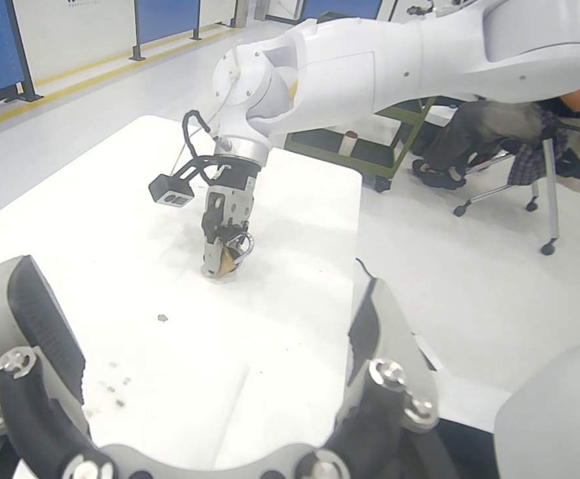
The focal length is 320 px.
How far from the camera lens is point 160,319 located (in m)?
0.380

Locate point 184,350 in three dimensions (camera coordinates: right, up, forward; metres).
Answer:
(-0.126, -0.134, 0.359)

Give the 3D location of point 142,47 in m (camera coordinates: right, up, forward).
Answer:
(-1.622, 2.170, 3.362)

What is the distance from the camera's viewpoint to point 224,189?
40.4 centimetres

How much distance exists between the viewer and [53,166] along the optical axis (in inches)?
62.35

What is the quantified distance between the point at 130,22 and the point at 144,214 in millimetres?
3452

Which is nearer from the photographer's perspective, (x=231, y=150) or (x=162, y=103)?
(x=231, y=150)

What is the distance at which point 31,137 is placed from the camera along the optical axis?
5.674 feet

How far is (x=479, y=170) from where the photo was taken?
2.647 meters

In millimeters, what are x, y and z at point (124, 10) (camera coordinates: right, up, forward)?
(-1529, 2181, 2791)

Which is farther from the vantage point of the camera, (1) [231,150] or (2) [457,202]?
(2) [457,202]

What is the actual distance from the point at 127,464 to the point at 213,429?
0.978 ft

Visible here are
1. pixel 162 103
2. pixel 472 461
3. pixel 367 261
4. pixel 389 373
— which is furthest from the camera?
pixel 162 103

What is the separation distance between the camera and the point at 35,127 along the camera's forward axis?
71.71 inches

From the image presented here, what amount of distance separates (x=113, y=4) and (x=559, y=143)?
3.435 metres

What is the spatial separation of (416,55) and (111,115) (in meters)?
2.460

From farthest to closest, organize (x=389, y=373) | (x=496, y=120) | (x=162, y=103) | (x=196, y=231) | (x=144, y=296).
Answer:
1. (x=162, y=103)
2. (x=496, y=120)
3. (x=196, y=231)
4. (x=144, y=296)
5. (x=389, y=373)

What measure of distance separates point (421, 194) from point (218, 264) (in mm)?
2055

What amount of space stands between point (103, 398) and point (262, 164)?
33.8cm

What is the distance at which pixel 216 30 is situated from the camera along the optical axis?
185.60 inches

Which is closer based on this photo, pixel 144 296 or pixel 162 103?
pixel 144 296

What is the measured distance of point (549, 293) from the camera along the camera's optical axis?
1.801 metres

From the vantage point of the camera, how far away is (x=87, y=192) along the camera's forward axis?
52.5cm
